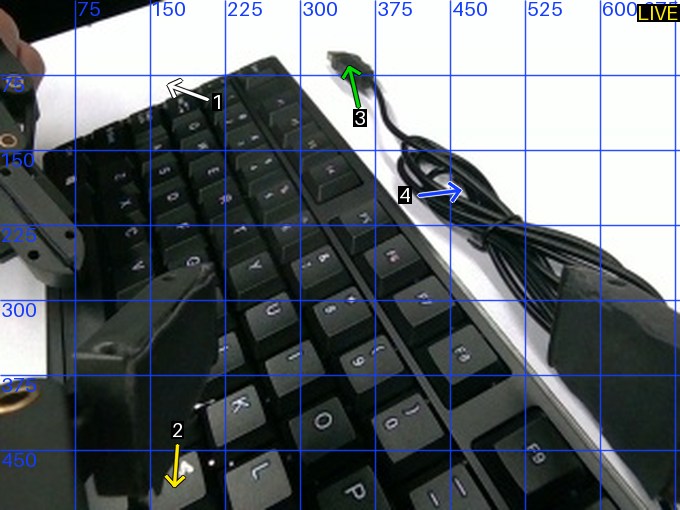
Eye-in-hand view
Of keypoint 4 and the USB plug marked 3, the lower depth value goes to keypoint 4.
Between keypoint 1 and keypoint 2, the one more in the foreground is keypoint 2.
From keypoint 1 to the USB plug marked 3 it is 4 inches.
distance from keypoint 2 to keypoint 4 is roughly 6 inches
